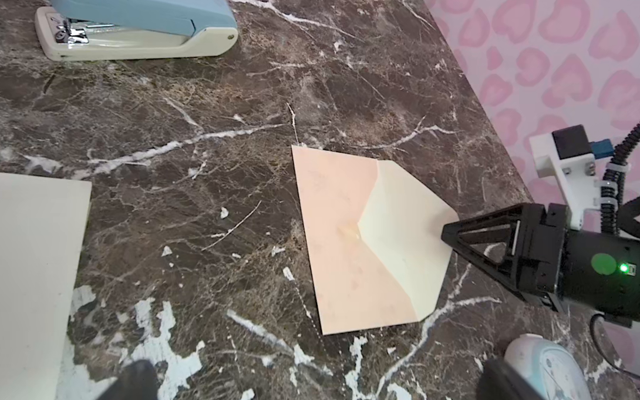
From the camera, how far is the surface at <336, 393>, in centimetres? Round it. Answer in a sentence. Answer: The estimated depth of the surface at <336, 393> from the camera is 31 centimetres.
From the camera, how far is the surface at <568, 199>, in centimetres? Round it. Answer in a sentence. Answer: The estimated depth of the surface at <568, 199> from the camera is 33 centimetres.
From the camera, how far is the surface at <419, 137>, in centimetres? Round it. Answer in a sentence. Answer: The estimated depth of the surface at <419, 137> from the camera is 51 centimetres.
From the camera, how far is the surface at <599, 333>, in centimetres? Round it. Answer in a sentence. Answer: The estimated depth of the surface at <599, 333> from the camera is 57 centimetres.
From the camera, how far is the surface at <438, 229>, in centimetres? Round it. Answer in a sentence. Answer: The estimated depth of the surface at <438, 229> from the camera is 46 centimetres.
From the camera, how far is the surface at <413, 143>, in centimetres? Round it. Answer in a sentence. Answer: The estimated depth of the surface at <413, 143> from the camera is 50 centimetres.
